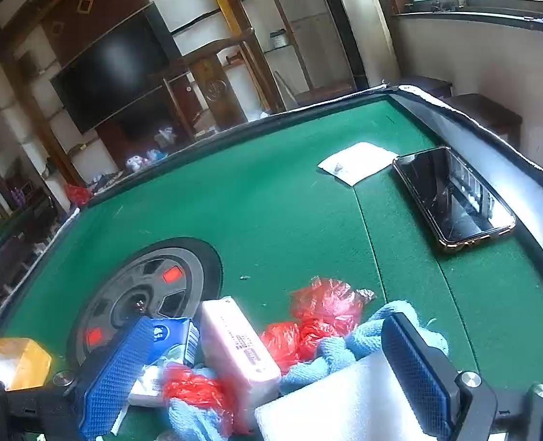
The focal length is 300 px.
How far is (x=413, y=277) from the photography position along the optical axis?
204mm

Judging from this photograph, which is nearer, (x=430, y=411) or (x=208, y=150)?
(x=430, y=411)

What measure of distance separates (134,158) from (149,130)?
0.956ft

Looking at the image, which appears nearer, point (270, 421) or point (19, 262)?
point (270, 421)

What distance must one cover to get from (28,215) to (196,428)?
203.4 centimetres

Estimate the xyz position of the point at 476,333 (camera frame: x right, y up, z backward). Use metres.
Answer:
(0.132, -0.071, -0.148)

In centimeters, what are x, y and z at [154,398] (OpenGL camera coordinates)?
(-7.9, -12.0, -16.5)

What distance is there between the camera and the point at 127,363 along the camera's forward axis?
85mm

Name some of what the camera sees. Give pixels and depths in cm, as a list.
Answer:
- black smartphone (453, 197): 23.8 cm
- green felt tabletop (287, 197): 35.8 cm

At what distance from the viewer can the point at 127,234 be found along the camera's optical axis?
45.1cm

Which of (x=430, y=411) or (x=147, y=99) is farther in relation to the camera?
(x=147, y=99)

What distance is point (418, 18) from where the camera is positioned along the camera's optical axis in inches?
49.23

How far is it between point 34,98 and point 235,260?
3.103 metres

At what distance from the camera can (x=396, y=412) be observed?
0.089 meters

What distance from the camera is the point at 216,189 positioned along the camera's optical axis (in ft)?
1.477

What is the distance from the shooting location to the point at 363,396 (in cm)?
9.8

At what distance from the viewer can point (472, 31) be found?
88.0cm

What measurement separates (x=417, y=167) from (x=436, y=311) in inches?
6.95
